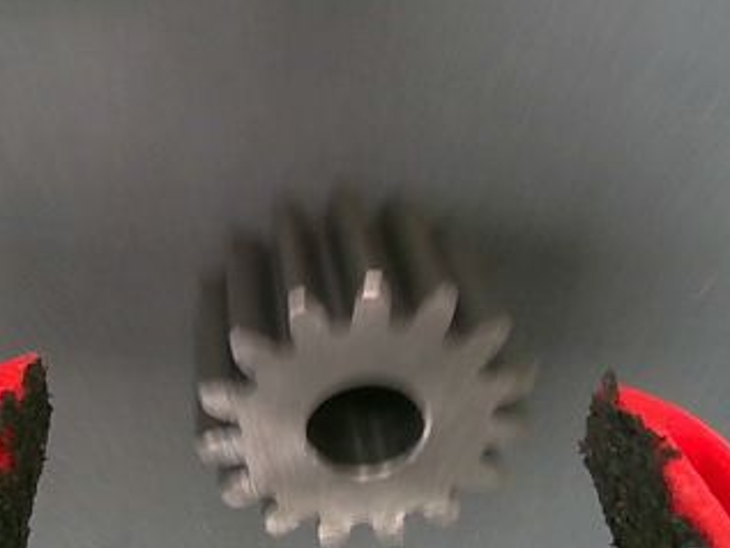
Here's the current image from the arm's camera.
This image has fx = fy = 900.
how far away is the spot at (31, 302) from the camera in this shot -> That's 128 mm.
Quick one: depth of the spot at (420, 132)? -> It's 124 mm away.
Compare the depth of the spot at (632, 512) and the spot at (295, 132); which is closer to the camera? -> the spot at (632, 512)
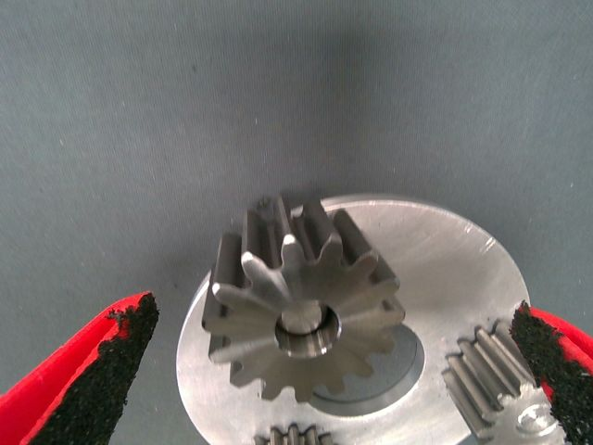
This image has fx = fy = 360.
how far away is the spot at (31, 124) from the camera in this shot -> That's 101 mm.
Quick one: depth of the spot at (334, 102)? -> It's 108 mm away.
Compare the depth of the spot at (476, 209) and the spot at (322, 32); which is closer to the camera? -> the spot at (322, 32)
